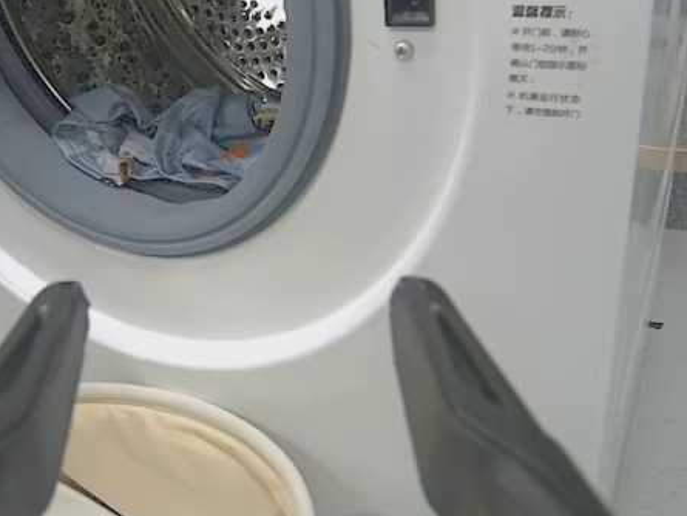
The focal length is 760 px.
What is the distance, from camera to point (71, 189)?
21.21 inches

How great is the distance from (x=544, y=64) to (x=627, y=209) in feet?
0.238

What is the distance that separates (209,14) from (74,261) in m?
0.339

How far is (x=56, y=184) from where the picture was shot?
53.6 cm

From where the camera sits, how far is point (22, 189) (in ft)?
1.730

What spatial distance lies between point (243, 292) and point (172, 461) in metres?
0.149

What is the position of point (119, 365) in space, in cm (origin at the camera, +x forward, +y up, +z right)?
(55.9, -8.0, -16.8)

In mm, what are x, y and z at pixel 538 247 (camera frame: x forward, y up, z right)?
(365, 5, 87)

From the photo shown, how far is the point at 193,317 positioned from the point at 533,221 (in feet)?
0.853

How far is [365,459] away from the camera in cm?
49.8

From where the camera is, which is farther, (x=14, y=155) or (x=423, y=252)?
(x=14, y=155)

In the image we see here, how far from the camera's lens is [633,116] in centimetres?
31.7

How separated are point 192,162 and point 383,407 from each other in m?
0.216

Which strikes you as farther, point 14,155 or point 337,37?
point 14,155

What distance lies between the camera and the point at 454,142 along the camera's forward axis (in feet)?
1.190

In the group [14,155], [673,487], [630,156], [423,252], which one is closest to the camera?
[630,156]

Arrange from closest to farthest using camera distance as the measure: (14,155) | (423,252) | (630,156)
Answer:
(630,156)
(423,252)
(14,155)

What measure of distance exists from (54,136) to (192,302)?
6.85 inches

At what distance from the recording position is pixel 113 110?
21.97 inches

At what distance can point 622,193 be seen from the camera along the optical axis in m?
0.336

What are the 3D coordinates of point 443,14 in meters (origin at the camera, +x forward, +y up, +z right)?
(0.338, 0.108, 0.044)

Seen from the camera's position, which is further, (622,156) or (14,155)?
(14,155)

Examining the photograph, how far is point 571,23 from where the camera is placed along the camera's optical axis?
304mm
